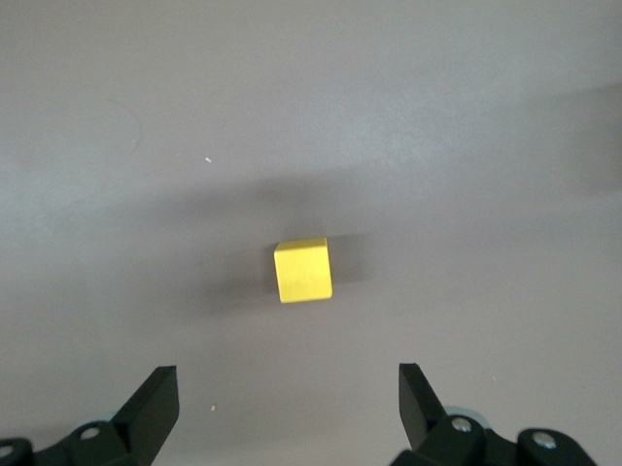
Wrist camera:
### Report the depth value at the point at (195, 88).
Around 36.8 centimeters.

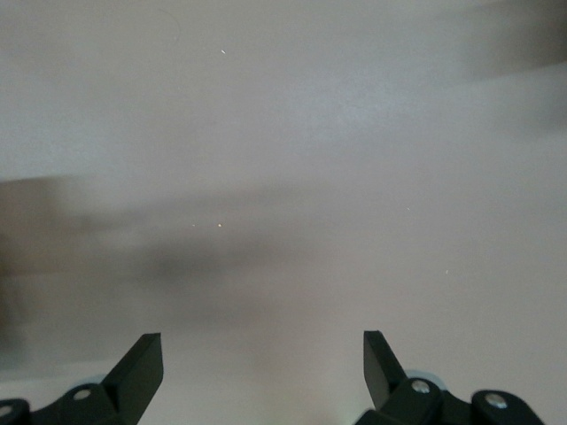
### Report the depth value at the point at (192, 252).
Around 59.3 centimeters.

